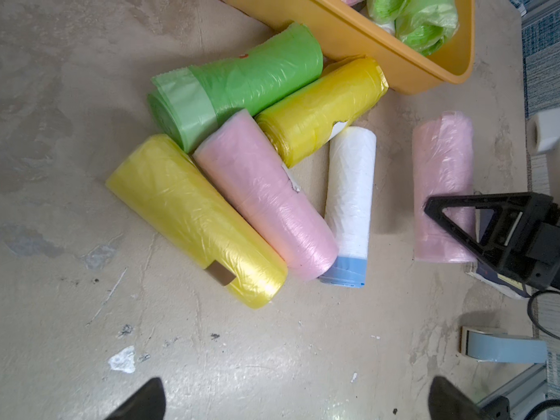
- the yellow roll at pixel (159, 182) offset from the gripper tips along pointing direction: 10cm
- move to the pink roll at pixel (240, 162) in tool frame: Left 4cm, up 5cm, forward 13cm
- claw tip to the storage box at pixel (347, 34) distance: 26cm
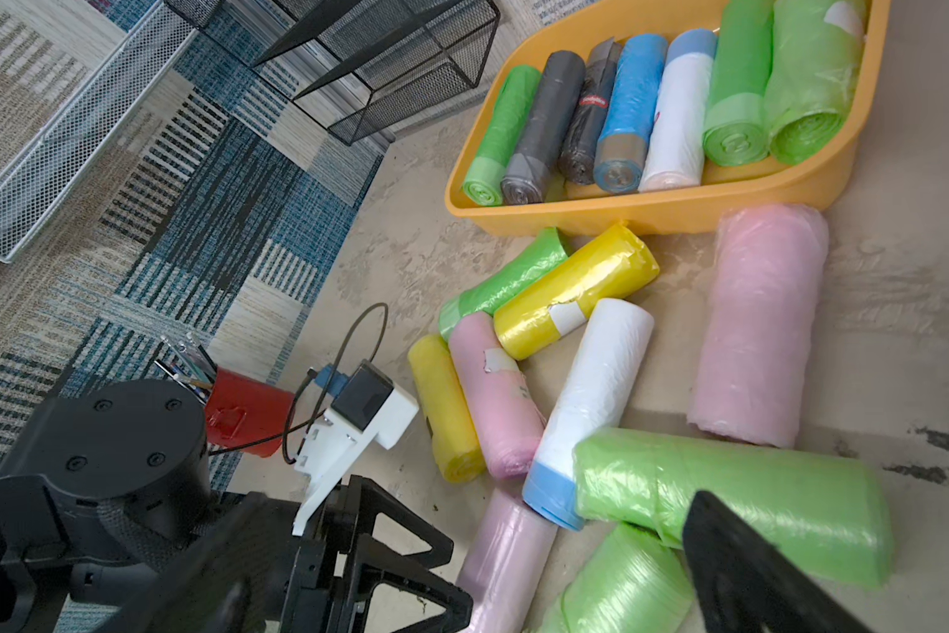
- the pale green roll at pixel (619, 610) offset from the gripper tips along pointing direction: 6cm
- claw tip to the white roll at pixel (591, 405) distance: 21cm
